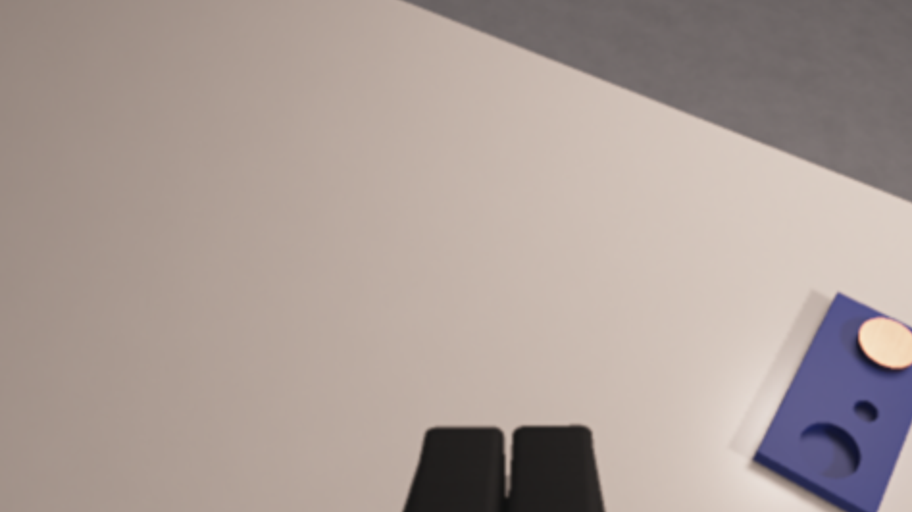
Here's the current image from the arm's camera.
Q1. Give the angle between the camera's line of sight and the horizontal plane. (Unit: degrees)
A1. 51 deg

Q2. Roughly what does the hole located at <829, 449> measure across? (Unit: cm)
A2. 3.2 centimeters

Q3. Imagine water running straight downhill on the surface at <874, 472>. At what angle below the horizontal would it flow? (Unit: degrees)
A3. 0 deg

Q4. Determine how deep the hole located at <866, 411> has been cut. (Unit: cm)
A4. 0.7 centimeters

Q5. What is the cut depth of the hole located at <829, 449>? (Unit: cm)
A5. 0.8 centimeters

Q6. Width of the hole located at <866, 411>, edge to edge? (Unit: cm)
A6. 1.4 centimeters

